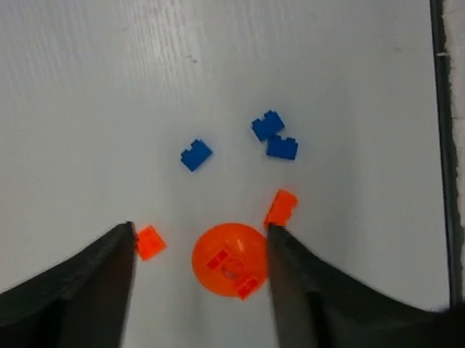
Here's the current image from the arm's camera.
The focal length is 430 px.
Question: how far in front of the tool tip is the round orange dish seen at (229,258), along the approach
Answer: Around 43 mm.

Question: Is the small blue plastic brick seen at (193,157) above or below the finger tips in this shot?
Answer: Above.

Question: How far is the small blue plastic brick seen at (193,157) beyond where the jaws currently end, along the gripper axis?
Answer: Around 81 mm.

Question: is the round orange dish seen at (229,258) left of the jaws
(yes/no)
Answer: No.

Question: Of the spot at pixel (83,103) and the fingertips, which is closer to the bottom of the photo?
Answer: The fingertips.

